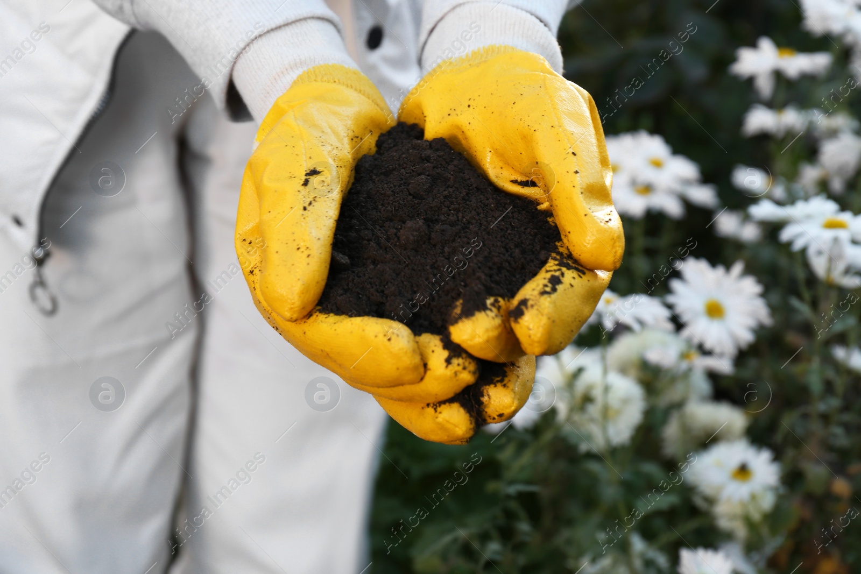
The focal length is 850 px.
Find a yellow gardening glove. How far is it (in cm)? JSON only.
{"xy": [302, 261], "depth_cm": 41.7}
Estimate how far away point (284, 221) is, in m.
0.43
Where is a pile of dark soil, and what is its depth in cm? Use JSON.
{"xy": [432, 242], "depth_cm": 44.7}
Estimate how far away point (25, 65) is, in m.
0.54
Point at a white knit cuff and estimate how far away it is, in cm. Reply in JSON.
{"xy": [285, 60], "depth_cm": 50.0}
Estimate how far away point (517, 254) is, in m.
0.44
